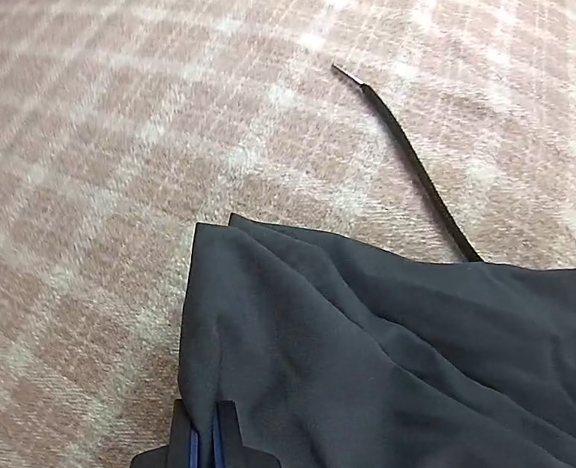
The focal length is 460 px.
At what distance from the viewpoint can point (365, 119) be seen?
0.20 metres

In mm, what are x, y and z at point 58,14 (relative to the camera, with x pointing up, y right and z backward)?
(150, -142, -253)

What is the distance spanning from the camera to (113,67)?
0.22m

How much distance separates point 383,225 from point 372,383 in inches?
2.46

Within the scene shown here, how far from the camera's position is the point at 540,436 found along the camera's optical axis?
13.1cm

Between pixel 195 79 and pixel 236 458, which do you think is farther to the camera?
pixel 195 79

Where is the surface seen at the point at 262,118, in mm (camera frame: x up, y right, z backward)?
(51, -10, -201)

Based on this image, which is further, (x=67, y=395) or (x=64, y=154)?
(x=64, y=154)

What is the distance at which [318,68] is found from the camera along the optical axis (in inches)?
8.34

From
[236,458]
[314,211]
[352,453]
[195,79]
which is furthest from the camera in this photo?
[195,79]

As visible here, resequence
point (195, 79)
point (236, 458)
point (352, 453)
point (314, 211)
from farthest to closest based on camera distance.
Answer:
1. point (195, 79)
2. point (314, 211)
3. point (352, 453)
4. point (236, 458)

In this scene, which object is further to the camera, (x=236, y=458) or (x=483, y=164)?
(x=483, y=164)

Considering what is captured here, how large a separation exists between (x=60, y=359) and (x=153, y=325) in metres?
0.04

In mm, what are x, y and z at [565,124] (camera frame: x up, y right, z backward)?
(57, 140, -196)

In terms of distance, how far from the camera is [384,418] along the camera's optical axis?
13.9 centimetres

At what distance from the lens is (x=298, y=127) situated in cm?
19.8

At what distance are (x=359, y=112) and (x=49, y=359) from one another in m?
0.17

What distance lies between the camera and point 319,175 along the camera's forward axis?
18.7 centimetres

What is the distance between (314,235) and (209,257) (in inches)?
1.59

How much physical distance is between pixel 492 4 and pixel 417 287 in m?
0.19

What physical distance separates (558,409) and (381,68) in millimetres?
163

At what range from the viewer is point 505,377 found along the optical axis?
0.462ft

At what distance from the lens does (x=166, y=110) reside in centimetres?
20.6
